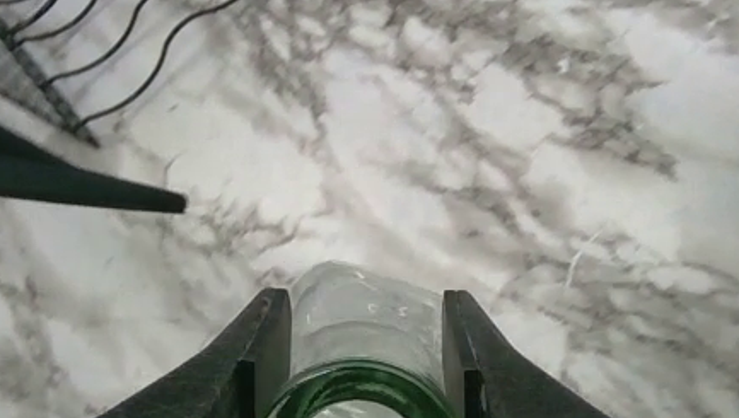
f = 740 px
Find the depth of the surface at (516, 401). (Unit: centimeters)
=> 8.8
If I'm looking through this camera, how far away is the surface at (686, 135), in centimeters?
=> 40.1
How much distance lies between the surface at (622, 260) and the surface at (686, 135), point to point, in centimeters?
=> 8.0
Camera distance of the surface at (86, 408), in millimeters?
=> 431
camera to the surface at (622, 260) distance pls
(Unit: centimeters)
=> 39.0
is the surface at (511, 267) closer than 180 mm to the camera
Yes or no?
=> No
